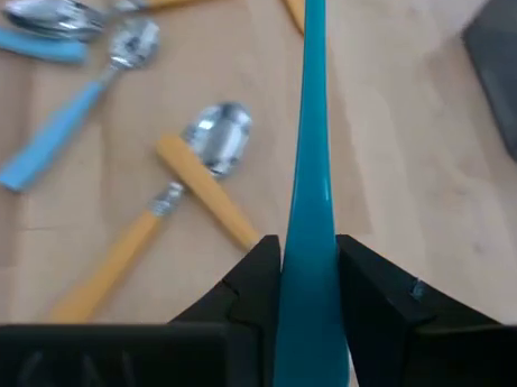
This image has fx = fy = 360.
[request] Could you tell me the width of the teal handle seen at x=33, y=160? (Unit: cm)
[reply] ~1.7 cm
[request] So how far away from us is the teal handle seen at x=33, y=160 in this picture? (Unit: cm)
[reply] ~21.7 cm
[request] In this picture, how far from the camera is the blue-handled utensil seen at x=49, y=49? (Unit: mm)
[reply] ~244 mm
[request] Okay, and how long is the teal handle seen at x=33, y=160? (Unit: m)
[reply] ~0.092 m
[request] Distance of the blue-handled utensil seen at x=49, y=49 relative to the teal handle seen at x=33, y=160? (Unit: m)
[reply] ~0.082 m
